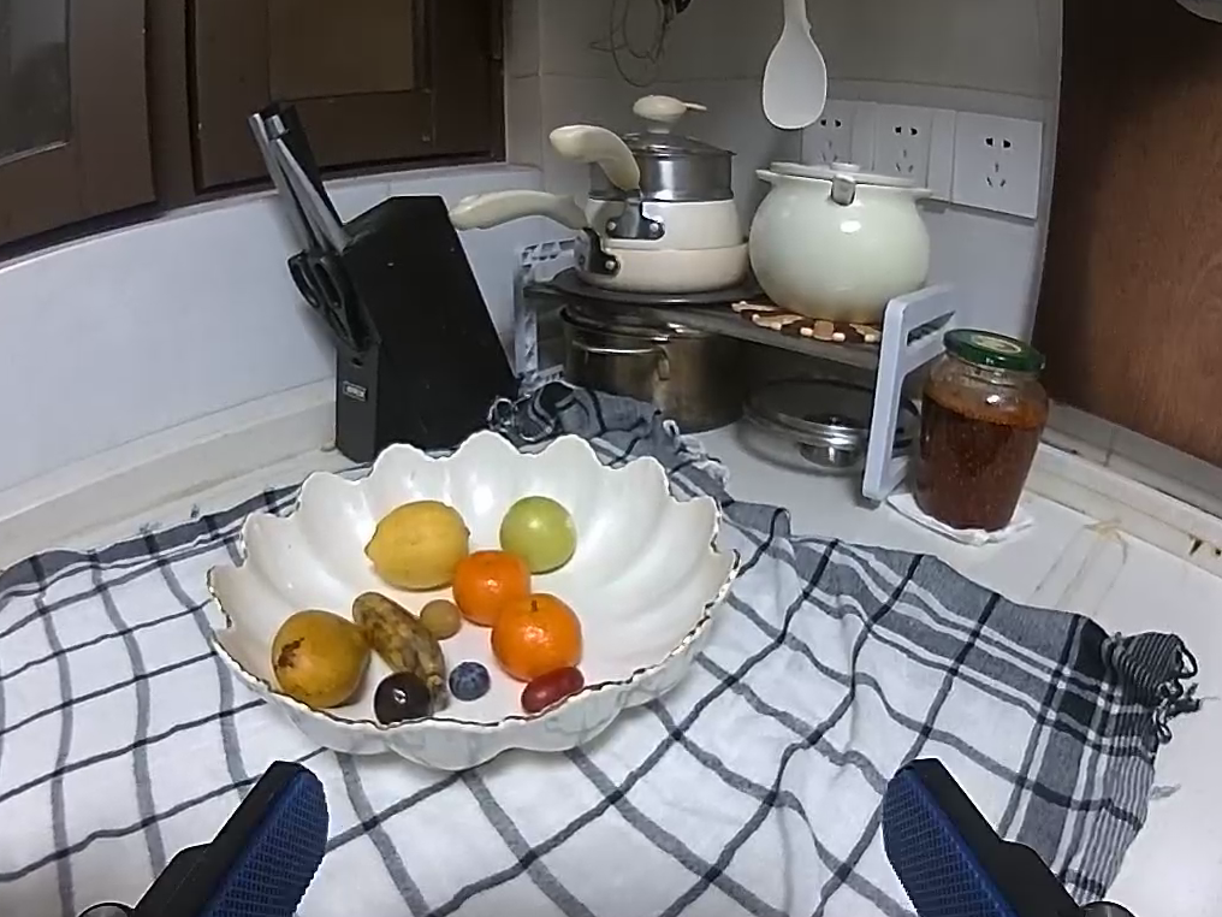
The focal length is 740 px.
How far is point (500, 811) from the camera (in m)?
0.321
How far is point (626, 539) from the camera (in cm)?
47.4
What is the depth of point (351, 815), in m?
0.314
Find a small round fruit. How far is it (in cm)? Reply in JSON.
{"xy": [535, 525], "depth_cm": 45.9}
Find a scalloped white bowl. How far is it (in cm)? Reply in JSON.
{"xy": [650, 573], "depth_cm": 45.0}
